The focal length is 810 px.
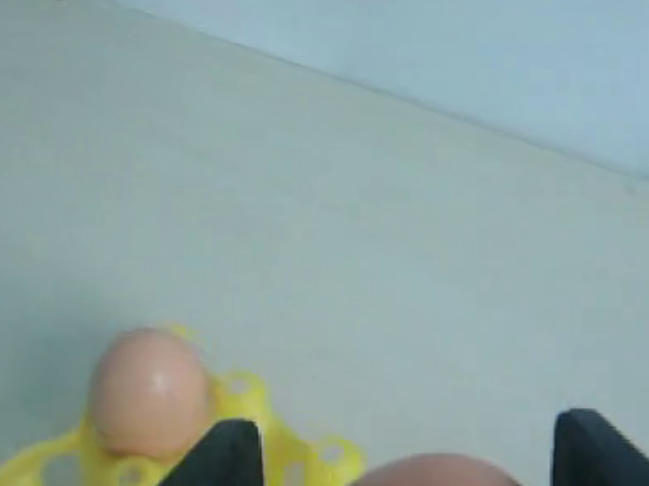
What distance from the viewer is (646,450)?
1.027 ft

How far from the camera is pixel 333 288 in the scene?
1.310ft

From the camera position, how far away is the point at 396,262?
0.405 metres

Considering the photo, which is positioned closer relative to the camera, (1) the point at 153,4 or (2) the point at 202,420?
(2) the point at 202,420

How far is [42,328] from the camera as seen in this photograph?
410 millimetres

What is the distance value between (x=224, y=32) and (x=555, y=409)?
0.358m

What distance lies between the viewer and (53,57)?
586 millimetres

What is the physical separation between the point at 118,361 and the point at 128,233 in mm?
165

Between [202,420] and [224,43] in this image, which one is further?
[224,43]

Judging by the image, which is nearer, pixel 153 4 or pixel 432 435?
pixel 432 435

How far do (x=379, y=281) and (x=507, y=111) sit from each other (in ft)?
0.425

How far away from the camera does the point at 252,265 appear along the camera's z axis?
0.418 metres

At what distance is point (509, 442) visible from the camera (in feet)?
1.068

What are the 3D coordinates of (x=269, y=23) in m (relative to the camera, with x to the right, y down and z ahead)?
(-0.035, -0.141, 0.533)

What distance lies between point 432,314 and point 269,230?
106mm

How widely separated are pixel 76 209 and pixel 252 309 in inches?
5.34

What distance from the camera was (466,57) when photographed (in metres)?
0.442

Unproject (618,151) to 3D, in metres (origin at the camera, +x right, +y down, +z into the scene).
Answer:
(0.153, -0.048, 0.416)

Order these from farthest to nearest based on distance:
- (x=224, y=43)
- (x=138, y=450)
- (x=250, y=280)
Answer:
(x=224, y=43) > (x=250, y=280) > (x=138, y=450)

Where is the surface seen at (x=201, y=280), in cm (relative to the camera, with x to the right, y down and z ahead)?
(-6.1, 1.9, 41.7)

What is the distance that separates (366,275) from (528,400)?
105 millimetres

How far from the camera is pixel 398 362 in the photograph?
36.2cm

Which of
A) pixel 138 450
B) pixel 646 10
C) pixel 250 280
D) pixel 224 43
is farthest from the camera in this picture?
pixel 224 43
